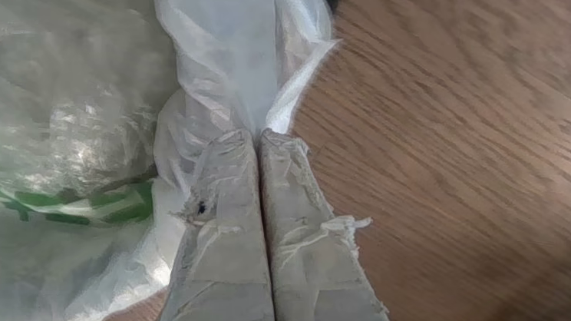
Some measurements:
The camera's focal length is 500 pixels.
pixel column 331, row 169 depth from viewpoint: 46.5 centimeters.
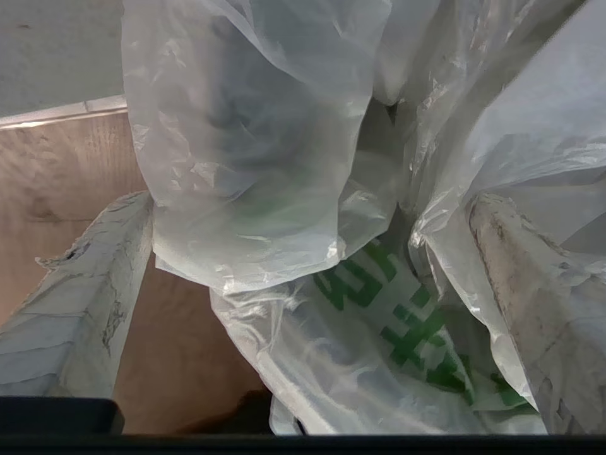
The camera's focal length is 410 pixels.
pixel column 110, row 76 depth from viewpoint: 33.6 centimeters.
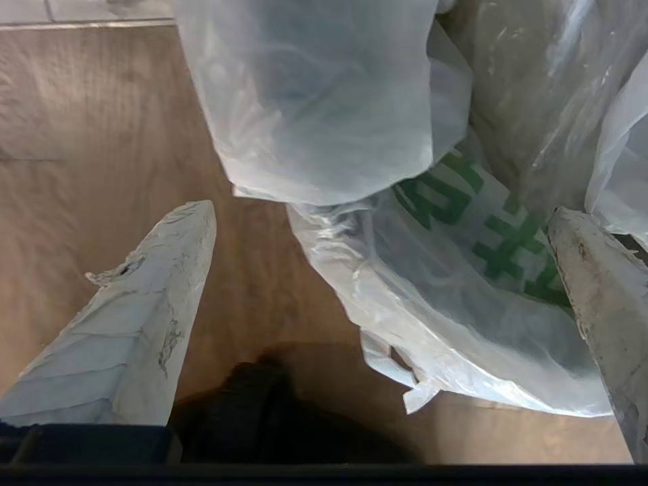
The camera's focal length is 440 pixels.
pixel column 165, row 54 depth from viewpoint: 41.8 centimeters.
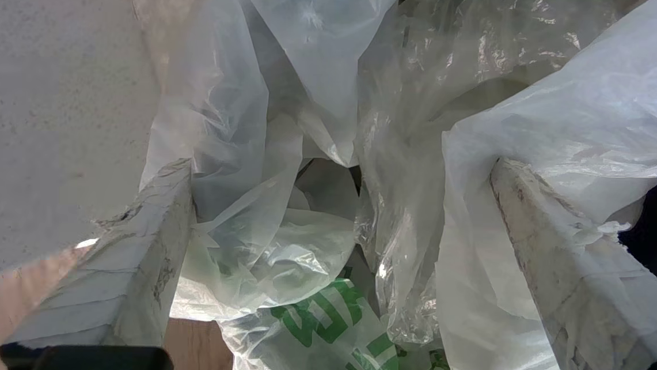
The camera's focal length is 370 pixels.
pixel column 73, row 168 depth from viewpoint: 32.0 centimeters.
